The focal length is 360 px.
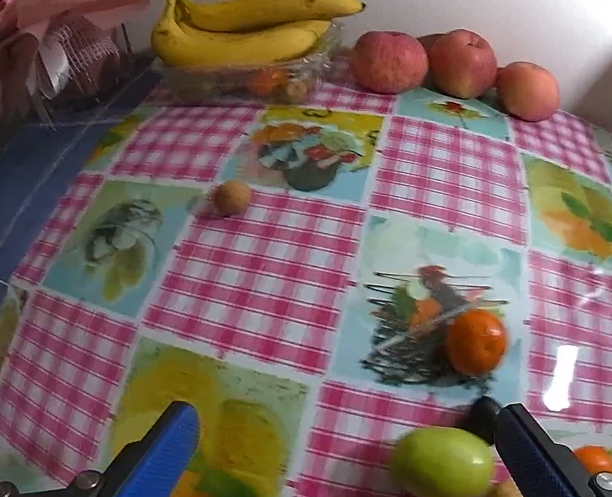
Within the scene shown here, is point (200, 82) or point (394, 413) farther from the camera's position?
point (200, 82)

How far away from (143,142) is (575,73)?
1.621ft

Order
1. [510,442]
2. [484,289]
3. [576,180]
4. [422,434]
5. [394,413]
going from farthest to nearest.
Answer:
[576,180]
[484,289]
[394,413]
[422,434]
[510,442]

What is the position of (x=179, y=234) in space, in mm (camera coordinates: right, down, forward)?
(-95, -12, 255)

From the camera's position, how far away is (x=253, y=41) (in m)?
0.302

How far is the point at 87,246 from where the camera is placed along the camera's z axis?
0.259m

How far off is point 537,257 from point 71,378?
1.135 ft

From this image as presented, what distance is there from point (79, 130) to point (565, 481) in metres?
0.521

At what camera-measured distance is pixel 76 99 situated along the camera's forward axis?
39.5 centimetres

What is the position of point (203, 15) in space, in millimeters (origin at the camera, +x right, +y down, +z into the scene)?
(-115, -252, 311)

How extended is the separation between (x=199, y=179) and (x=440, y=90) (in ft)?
0.902

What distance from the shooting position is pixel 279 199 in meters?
0.265

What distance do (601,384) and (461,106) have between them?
0.301 metres

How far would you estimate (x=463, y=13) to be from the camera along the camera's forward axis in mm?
312

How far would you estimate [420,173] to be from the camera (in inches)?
10.70

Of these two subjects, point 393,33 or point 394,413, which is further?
point 393,33

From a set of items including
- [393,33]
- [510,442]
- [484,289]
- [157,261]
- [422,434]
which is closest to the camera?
[510,442]

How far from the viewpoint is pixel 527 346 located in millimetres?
188

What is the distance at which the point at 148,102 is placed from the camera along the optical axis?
14.93 inches

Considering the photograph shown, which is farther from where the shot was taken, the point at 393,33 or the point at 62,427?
the point at 393,33

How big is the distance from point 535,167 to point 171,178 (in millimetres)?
325

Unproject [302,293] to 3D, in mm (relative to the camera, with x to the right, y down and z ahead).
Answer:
(-2, 28, 221)

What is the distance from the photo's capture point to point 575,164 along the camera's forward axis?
0.283m
